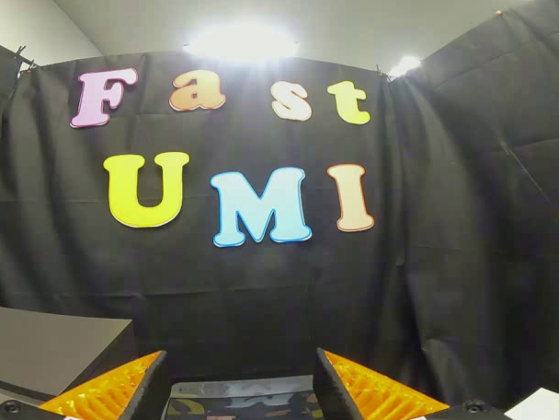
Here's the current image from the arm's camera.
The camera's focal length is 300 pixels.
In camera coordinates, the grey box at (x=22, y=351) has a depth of 268 mm.
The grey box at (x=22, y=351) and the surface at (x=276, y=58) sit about 1554 mm from each other.
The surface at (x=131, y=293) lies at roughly 940 mm from the camera.
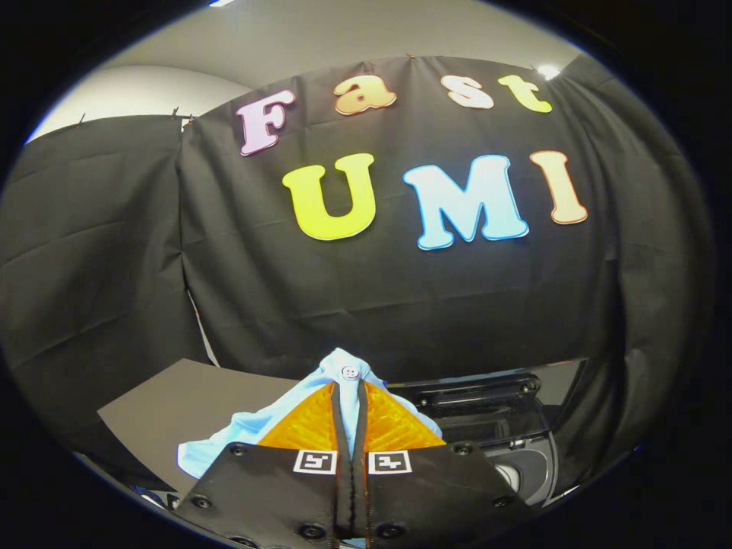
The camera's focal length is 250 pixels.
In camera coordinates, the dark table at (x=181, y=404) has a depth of 273 mm.
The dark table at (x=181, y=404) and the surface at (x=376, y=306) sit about 669 mm from each other.
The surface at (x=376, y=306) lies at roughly 835 mm from the camera.
